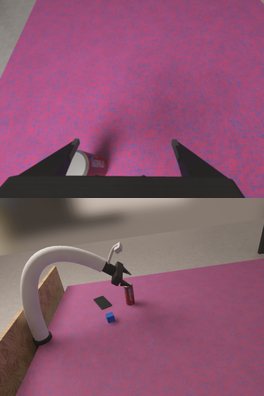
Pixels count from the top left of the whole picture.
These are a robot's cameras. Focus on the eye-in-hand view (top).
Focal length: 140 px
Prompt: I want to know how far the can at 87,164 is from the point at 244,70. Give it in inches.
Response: I get 19.7 in.

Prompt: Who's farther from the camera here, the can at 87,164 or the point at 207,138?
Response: The point at 207,138 is further away.

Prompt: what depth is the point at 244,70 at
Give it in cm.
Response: It's about 42.4 cm away.

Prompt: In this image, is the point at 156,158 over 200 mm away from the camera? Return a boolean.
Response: True

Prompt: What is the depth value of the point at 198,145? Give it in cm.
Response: 33.9 cm from the camera.

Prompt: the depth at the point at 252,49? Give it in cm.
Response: That's 45.8 cm.

